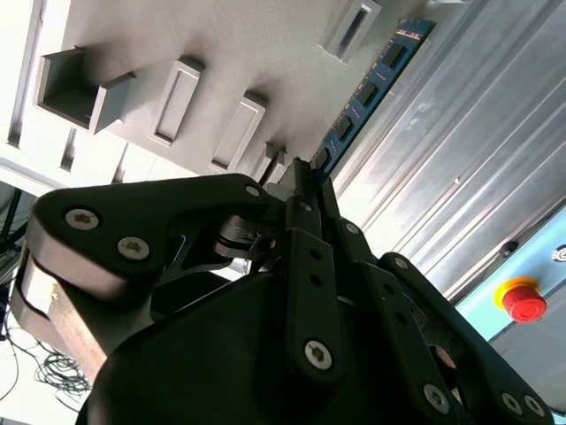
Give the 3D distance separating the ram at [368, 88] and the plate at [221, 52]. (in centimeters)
11.9 cm
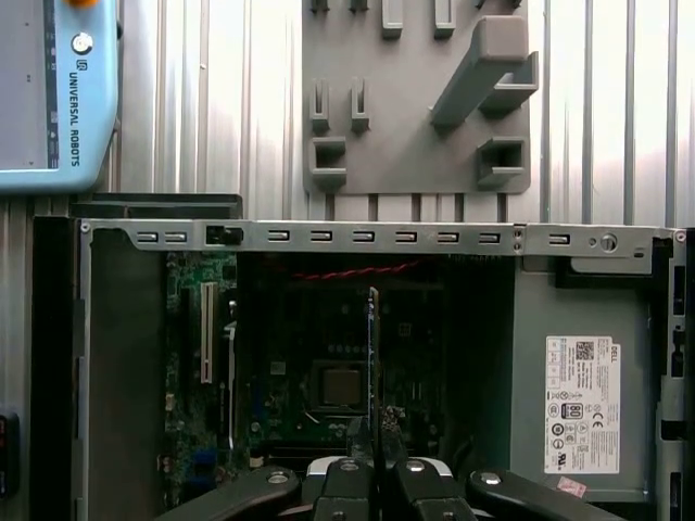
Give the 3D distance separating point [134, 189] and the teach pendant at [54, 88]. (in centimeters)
10.2 cm
